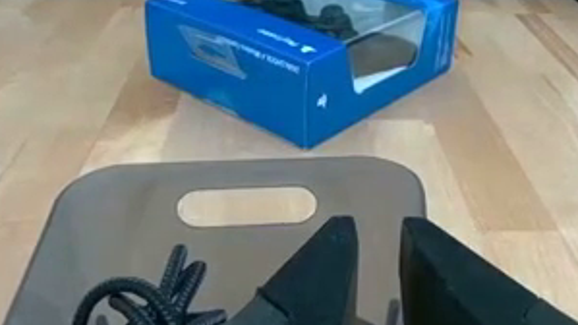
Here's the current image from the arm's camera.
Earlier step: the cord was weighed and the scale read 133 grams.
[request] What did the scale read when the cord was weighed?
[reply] 133 grams
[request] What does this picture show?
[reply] A black two-fingered gripper is over a grey board with a slot-shaped hole and a coiled black cord, with a blue box behind them on a wooden surface.
[request] Need to know the nearer one: the point at (428, 8) or the blue retail box at pixel (300, 53). Reply in plain English.
[reply] Should be the blue retail box at pixel (300, 53).
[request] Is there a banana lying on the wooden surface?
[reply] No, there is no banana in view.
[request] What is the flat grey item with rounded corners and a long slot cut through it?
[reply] A board with a handle slot
